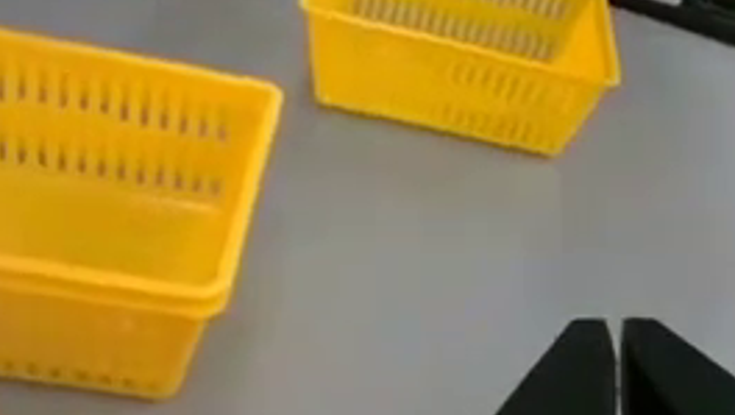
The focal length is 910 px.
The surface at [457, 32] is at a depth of 20.2 inches.
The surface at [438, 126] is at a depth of 17.7 inches.
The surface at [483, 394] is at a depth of 12.8 inches.
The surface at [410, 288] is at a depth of 14.3 inches.
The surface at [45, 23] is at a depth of 18.3 inches.
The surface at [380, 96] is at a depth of 17.4 inches.
